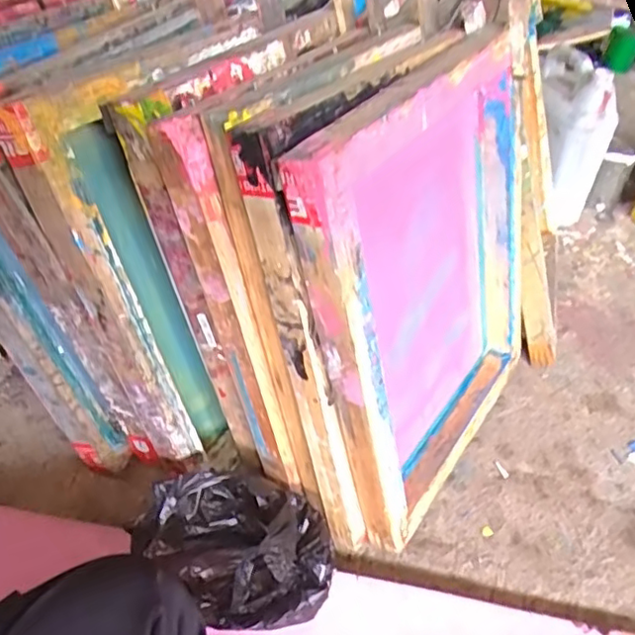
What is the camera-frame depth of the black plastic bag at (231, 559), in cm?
63.2
